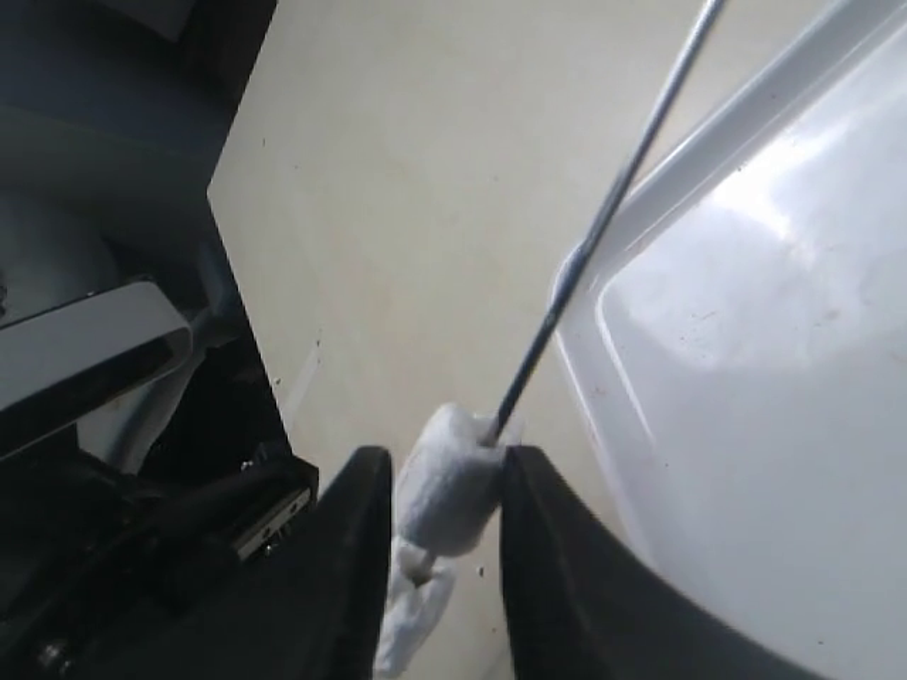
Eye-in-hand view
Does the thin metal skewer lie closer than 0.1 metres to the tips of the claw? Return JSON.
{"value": false}

